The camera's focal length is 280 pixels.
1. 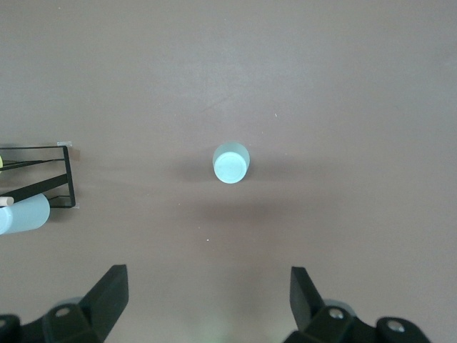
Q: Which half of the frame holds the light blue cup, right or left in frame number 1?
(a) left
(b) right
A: (a)
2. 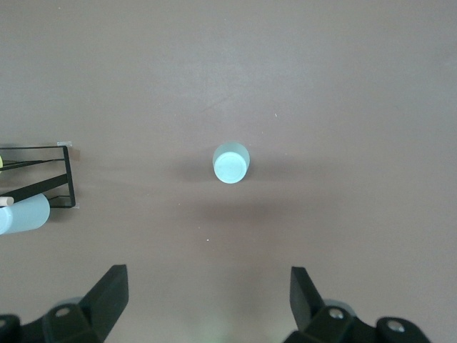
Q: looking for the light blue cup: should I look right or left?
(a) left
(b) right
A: (a)
